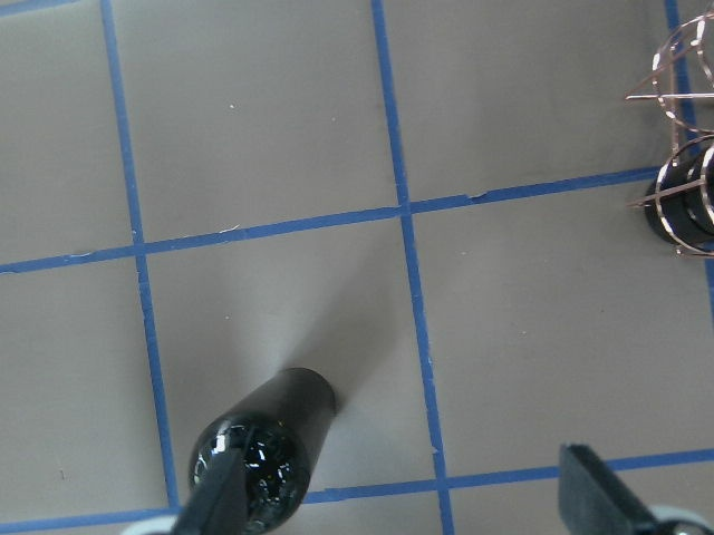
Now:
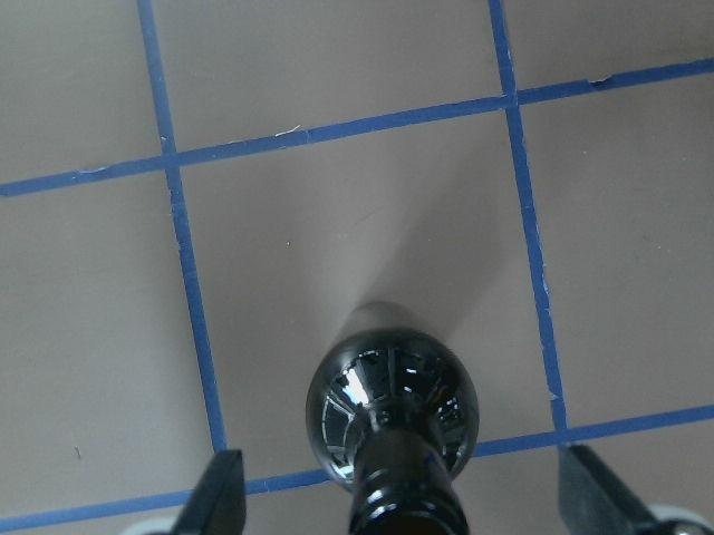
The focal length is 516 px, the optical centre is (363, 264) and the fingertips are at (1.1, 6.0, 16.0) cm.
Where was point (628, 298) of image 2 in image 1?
[498, 372]
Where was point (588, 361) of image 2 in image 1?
[464, 423]
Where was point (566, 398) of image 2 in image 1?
[445, 452]
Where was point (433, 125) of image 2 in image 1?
[342, 228]
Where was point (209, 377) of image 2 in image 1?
[163, 421]
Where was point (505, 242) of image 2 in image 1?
[398, 323]
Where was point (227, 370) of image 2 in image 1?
[177, 416]
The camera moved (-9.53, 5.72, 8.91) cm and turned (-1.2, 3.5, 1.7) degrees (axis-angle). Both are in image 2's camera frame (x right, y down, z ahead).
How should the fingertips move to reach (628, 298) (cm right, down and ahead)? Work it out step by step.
In image 1: (498, 372)
Lens distortion: small
Corrected for the turn = (498, 372) rotated by (1.2, -3.5, -1.7) degrees = (467, 356)
Disparity in x = 467 - 628 = -161 px
Pixels from centre = 467 - 363 = 104 px
Depth = (focal length · move right - pixels from centre · move ahead) / disparity = (516 · (-9.53) - 104 · 8.91) / (-161) = (-4917.48 - 926.64) / (-161) = -5844.12 / (-161) = 36.3 cm
Right of the camera = (x - centre x) · depth / focal length = (628 - 363) · 36.3 / 516 = 18.6 cm
Down from the camera = (y - centre y) · depth / focal length = (298 - 264) · 36.3 / 516 = 2.4 cm
From the fingertips = (right, down, depth) - fingertips = (18.6, 2.4, 36.3) - (1.1, 6.0, 16.0) = (17.5, -3.6, 20.3) cm
Would the fingertips close on that exact spot? no
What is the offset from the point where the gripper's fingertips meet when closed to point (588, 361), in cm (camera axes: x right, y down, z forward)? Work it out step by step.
In image 1: (464, 423)
Lens distortion: small
Corrected for the turn = (464, 423) rotated by (1.2, -3.5, -1.7) degrees = (436, 407)
Disparity in x = 436 - 588 = -152 px
Pixels from centre = 436 - 363 = 73 px
Depth = (focal length · move right - pixels from centre · move ahead) / disparity = (516 · (-9.53) - 73 · 8.91) / (-152) = (-4917.48 - 650.43) / (-152) = -5567.91 / (-152) = 36.6 cm
Right of the camera = (x - centre x) · depth / focal length = (588 - 363) · 36.6 / 516 = 16.0 cm
Down from the camera = (y - centre y) · depth / focal length = (361 - 264) · 36.6 / 516 = 6.9 cm
From the fingertips = (right, down, depth) - fingertips = (16.0, 6.9, 36.6) - (1.1, 6.0, 16.0) = (14.9, 0.9, 20.6) cm
Would the fingertips close on that exact spot? no
